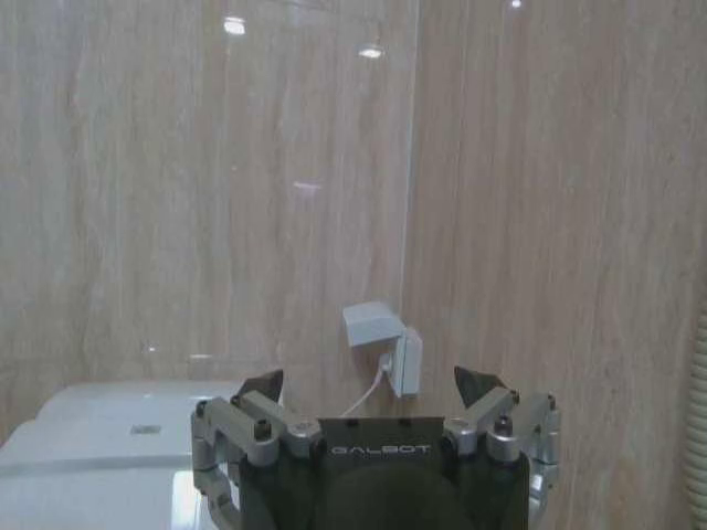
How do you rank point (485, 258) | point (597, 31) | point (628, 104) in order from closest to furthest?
point (628, 104), point (597, 31), point (485, 258)

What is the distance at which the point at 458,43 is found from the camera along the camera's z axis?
672 mm

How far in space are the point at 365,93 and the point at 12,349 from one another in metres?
0.86

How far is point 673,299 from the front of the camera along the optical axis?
0.920 feet

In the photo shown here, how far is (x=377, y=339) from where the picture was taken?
28.26 inches

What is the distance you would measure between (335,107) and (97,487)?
0.67 meters

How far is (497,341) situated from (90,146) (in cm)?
82.0

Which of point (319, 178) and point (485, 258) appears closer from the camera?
point (485, 258)

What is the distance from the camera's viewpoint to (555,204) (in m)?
0.41

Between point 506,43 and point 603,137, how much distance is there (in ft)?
0.76

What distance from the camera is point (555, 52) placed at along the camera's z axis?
427mm

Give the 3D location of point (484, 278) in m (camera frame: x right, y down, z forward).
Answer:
(0.196, 0.010, 0.547)

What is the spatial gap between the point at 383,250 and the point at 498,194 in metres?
0.37

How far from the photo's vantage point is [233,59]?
2.456 feet

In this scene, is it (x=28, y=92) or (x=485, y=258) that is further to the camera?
(x=28, y=92)

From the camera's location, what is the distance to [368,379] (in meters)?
0.87

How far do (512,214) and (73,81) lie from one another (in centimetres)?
84.4

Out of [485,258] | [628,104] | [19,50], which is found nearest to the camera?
[628,104]

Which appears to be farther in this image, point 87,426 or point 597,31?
point 87,426

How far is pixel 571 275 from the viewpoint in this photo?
0.38 meters

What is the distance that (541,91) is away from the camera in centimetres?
44.7

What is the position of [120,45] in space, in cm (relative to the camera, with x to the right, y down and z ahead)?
(-47.9, -34.1, 71.1)

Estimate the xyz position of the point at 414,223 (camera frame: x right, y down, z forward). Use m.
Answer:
(0.134, -0.082, 0.828)
